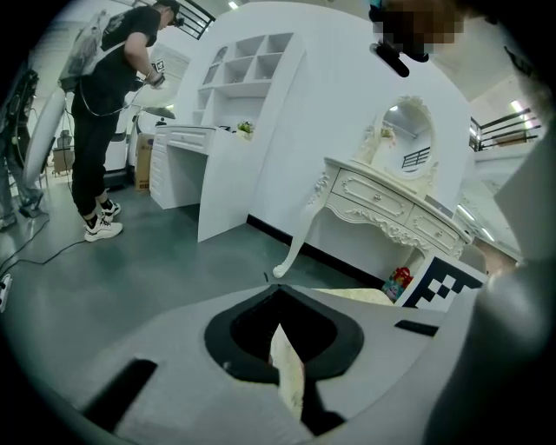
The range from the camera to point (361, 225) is 0.951 meters.
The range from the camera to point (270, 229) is 1.268 meters.
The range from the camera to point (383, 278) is 0.939 meters.
